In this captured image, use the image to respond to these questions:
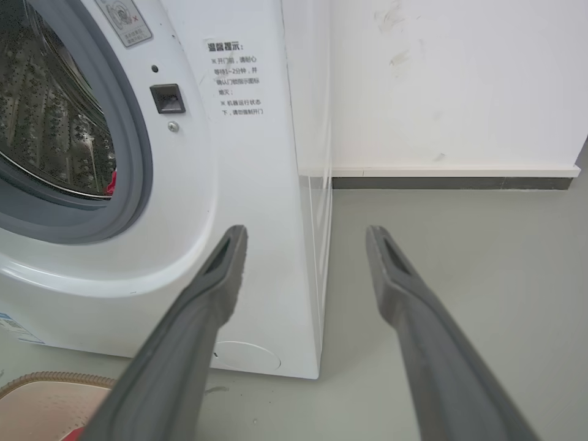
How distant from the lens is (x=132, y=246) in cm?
36.8

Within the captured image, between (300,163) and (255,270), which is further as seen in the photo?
(255,270)

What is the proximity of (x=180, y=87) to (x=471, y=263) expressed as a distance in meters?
0.69

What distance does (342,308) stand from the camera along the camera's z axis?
2.064 ft

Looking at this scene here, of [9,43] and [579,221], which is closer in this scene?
[9,43]

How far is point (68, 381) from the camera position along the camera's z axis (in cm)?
41.8

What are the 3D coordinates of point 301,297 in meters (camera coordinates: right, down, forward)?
(0.008, 0.089, 0.351)

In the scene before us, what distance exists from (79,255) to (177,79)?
0.30 meters

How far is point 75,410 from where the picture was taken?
1.495 feet

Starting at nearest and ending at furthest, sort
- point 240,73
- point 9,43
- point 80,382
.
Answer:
point 240,73
point 80,382
point 9,43

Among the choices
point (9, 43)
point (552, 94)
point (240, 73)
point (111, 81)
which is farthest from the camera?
point (552, 94)

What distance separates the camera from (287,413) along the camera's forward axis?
492 millimetres

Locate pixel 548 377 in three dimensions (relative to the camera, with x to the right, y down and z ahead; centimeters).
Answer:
(42.6, 26.4, 47.9)

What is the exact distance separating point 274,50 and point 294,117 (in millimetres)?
49

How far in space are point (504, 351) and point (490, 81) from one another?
1.959 ft

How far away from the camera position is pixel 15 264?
42.6 centimetres

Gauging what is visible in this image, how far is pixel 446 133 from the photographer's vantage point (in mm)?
787

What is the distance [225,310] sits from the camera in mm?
87

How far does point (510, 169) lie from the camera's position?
31.80 inches

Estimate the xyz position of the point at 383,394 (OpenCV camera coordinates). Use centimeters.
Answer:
(14.8, 28.9, 49.6)

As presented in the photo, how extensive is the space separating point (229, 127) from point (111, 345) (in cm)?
50.3

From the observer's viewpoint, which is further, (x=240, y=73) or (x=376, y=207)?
(x=376, y=207)

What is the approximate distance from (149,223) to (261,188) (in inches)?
6.20
